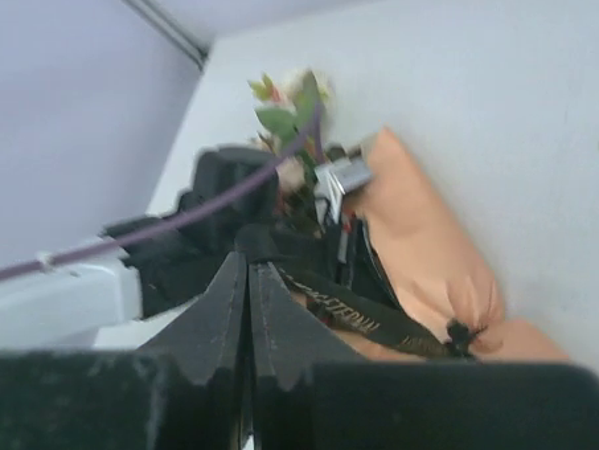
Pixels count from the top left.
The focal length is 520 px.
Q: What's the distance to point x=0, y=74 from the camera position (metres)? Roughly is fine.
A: The depth is 0.70 m.
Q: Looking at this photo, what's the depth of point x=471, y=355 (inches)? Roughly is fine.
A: 17 in.
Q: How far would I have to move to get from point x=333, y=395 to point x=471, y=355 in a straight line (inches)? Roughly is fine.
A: It comes to 17 in.
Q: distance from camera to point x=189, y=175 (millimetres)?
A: Approximately 836 mm.
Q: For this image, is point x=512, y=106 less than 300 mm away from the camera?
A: nope
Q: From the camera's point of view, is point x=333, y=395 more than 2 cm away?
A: yep
